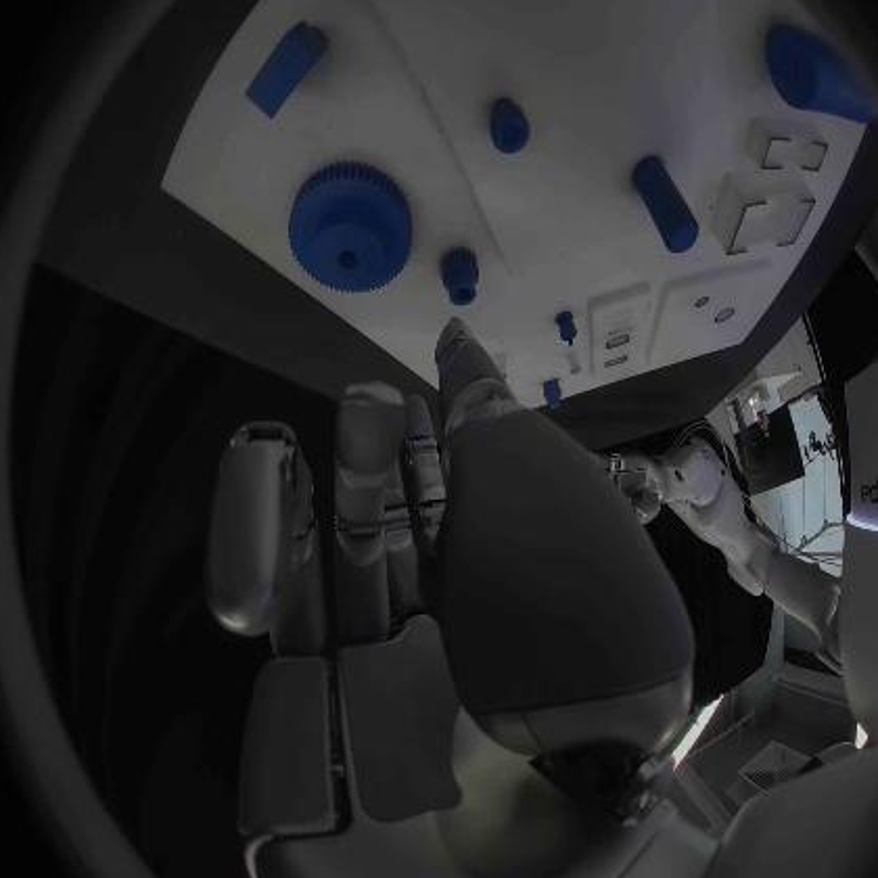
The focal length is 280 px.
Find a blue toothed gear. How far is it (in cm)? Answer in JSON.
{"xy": [350, 224], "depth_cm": 9.7}
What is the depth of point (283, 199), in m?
0.091
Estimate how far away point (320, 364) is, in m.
0.215
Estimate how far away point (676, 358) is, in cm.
28.9
